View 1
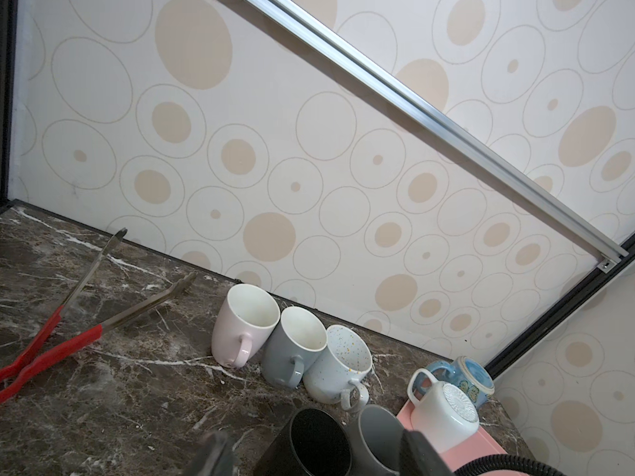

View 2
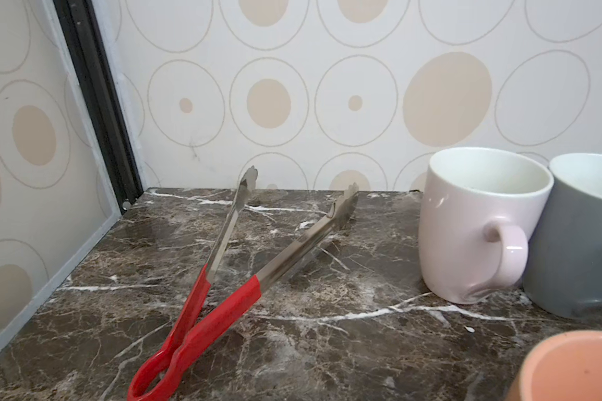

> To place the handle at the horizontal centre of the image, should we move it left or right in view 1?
Left.
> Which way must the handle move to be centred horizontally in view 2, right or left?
Left.
